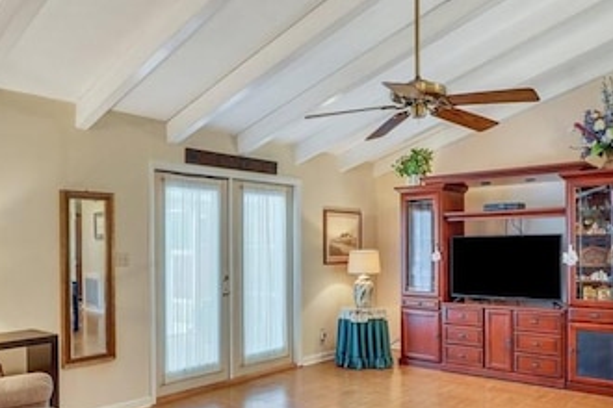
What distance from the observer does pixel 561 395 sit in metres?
4.94

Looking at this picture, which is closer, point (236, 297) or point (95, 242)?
point (95, 242)

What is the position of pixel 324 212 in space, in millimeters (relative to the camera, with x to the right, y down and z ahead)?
(209, 109, 6555)

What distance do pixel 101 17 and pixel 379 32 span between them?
75.4 inches

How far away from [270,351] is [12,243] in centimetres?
296

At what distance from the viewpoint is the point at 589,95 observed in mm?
5683

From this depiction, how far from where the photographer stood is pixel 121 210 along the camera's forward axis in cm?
462

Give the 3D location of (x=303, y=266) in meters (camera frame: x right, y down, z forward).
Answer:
(-0.03, 0.72, 6.31)

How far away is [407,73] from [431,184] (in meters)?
1.60

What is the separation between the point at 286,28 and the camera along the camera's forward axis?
3848 millimetres

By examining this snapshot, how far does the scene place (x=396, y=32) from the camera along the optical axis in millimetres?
4171

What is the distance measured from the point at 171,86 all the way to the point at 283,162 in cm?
193

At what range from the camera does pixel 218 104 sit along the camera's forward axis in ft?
14.6

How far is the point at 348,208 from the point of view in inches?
271

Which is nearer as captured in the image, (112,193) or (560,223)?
(112,193)

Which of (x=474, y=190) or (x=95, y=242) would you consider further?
(x=474, y=190)

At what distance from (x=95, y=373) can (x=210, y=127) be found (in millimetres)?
2424

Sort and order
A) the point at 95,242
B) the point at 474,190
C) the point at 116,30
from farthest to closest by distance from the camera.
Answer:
the point at 474,190 > the point at 95,242 > the point at 116,30

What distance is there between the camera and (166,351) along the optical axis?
4.95 m

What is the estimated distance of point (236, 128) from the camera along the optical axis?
5476mm

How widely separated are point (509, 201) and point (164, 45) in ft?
14.0

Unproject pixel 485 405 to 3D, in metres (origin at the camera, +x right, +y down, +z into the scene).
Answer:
(1.54, 1.73, 4.67)

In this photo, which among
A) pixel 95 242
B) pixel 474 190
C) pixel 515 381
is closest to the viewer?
pixel 95 242
